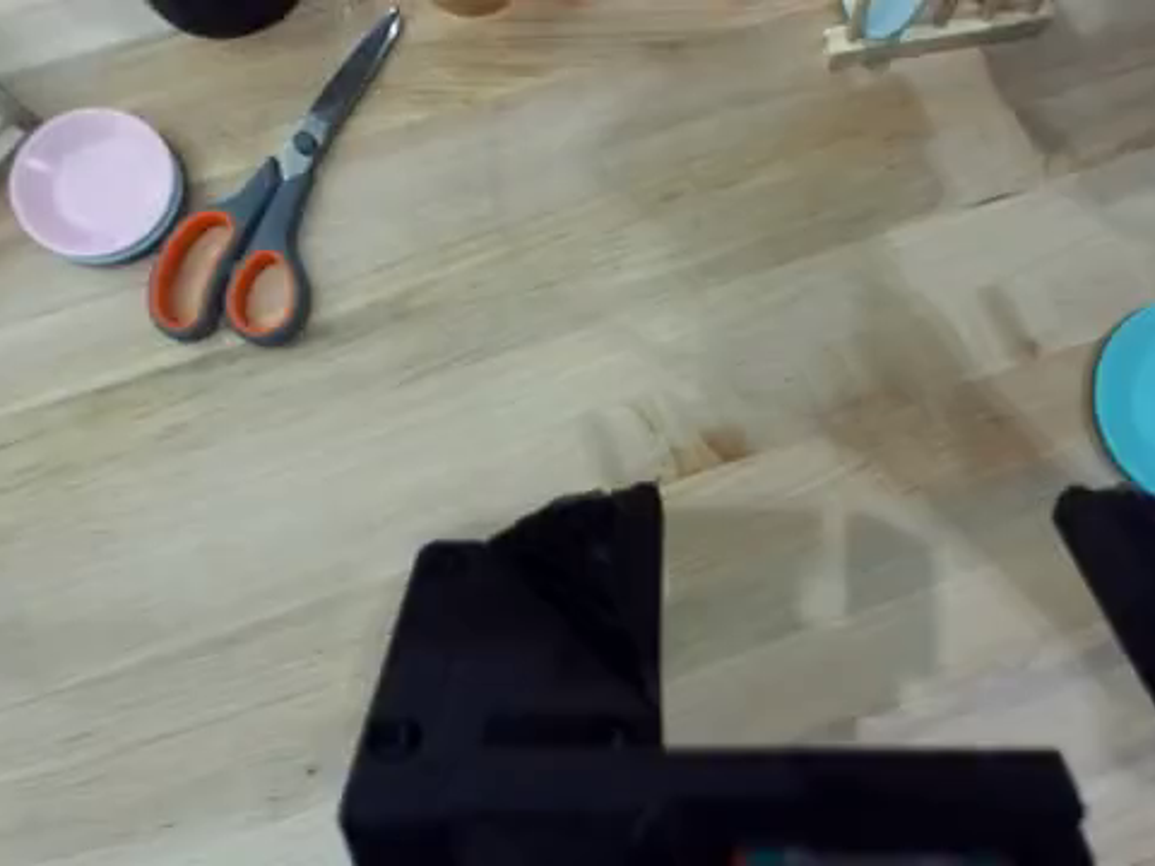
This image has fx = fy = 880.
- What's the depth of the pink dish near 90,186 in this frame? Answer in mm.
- 446mm
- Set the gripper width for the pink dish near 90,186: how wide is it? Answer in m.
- 0.086m
